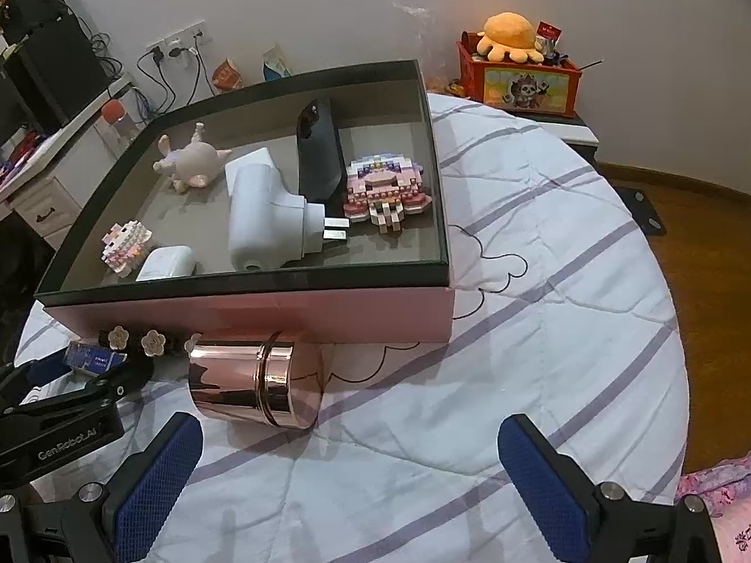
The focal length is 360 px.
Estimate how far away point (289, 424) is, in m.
0.147
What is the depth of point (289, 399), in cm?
13.8
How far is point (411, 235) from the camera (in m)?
0.207
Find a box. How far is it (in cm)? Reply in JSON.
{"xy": [525, 87], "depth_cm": 71.6}
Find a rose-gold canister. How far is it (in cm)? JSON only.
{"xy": [269, 380], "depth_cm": 13.9}
